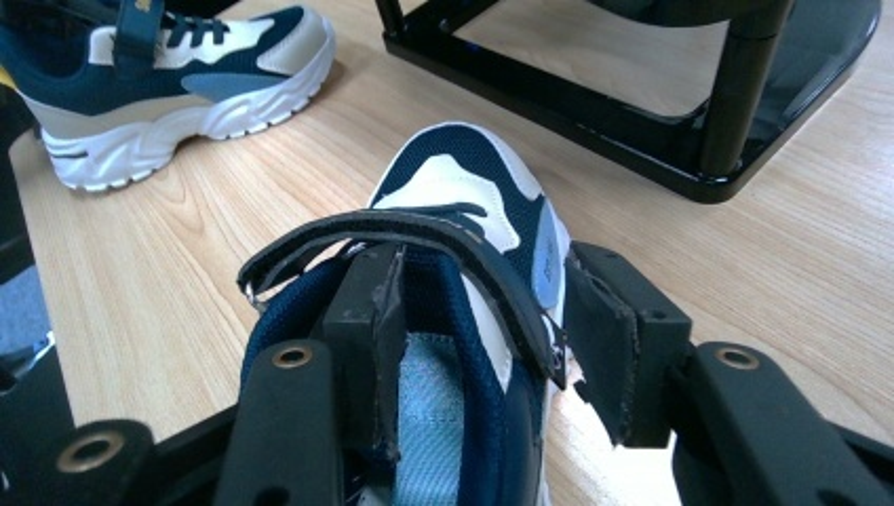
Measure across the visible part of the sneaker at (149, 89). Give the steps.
Physical size ≈ 19.5 cm
Endpoints: (34, 111), (335, 54)
Size in pixels = √((335 − 34)² + (111 − 54)²) = 306 px
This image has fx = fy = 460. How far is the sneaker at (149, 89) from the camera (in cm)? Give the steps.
Depth = focal length × physical size / size in pixels = 460 × 19.5 / 306 = 29.3 cm
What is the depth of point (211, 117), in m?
0.321
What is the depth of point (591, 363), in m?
0.086
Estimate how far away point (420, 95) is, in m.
0.307
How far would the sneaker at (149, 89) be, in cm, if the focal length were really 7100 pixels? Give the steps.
Depth = focal length × physical size / size in pixels = 7100 × 19.5 / 306 = 452.5 cm
